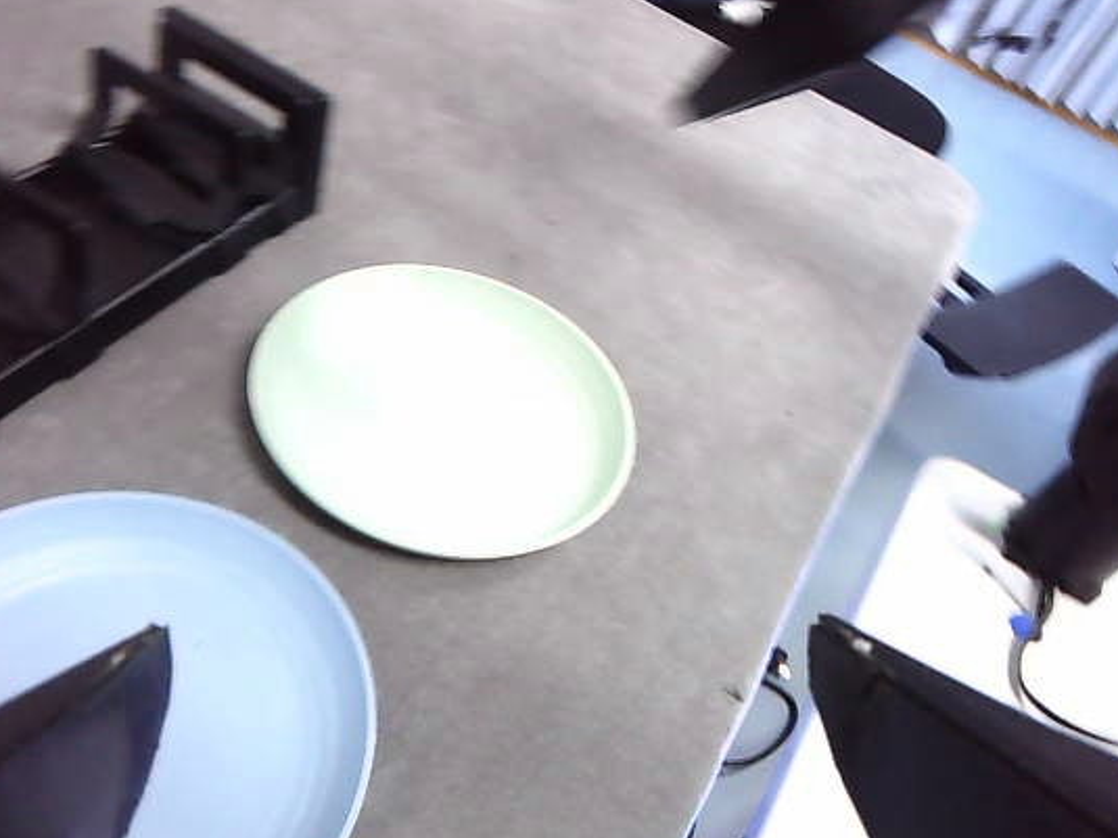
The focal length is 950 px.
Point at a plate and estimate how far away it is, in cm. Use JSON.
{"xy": [437, 406], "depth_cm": 51.3}
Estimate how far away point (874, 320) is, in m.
0.662
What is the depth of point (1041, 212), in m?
2.424
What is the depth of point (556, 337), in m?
0.565
